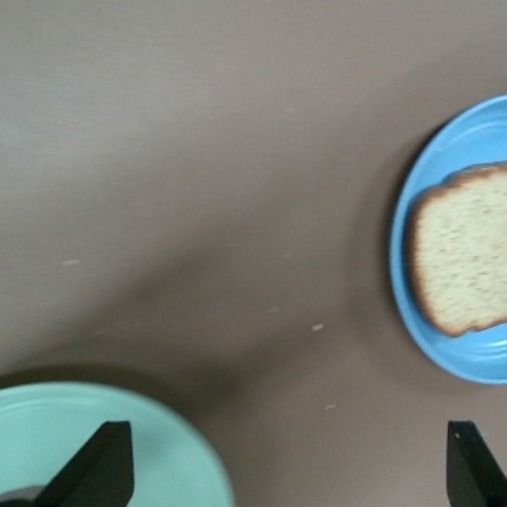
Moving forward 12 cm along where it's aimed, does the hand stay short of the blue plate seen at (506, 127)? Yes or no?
Yes.
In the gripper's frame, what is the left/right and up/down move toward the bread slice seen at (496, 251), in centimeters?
Right: 13 cm, up: 3 cm.
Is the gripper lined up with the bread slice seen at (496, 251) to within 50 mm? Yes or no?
No.
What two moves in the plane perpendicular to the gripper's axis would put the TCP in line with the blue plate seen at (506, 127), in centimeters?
Right: 14 cm, up: 12 cm.
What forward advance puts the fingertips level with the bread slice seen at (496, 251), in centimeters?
About 20 cm.
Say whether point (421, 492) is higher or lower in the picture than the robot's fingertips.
Lower.
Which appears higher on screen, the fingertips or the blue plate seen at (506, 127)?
The blue plate seen at (506, 127).
